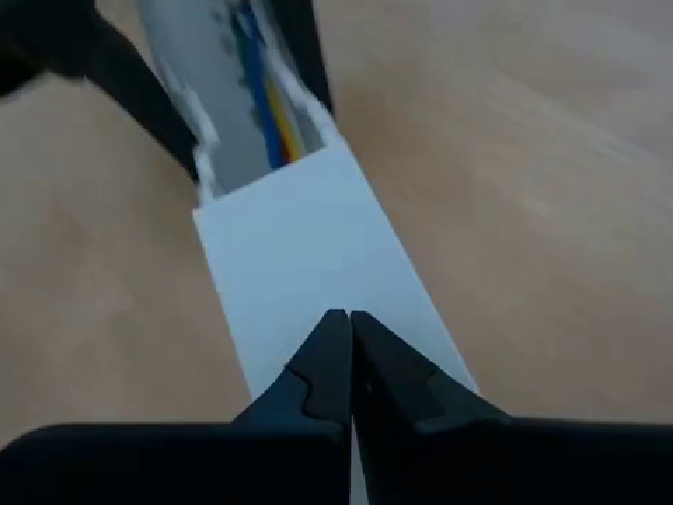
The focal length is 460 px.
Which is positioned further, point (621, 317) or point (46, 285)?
point (46, 285)

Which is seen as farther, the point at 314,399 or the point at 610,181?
the point at 610,181

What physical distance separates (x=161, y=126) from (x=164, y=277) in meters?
0.075

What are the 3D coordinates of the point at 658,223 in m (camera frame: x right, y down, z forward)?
(0.118, -0.011, 0.177)

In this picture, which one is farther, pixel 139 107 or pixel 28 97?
pixel 28 97

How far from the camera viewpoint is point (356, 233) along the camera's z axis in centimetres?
13.6

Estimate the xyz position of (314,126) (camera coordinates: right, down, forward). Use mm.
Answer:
(-8, -44, 158)

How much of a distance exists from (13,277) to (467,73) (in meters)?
0.253

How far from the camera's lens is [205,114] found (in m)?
0.167

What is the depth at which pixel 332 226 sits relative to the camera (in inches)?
5.41

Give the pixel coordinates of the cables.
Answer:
[269, 98]

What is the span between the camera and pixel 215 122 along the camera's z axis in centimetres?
16.7

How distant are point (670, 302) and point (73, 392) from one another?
0.239 meters

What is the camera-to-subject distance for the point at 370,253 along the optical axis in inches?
5.25

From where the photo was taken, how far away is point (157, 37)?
172mm

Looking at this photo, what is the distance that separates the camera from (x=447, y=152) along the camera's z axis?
20.6cm

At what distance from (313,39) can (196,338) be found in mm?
129

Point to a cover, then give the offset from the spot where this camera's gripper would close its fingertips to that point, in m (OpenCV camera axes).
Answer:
(311,253), offset (-0.009, -0.019, 0.025)

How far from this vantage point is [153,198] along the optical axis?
230 millimetres
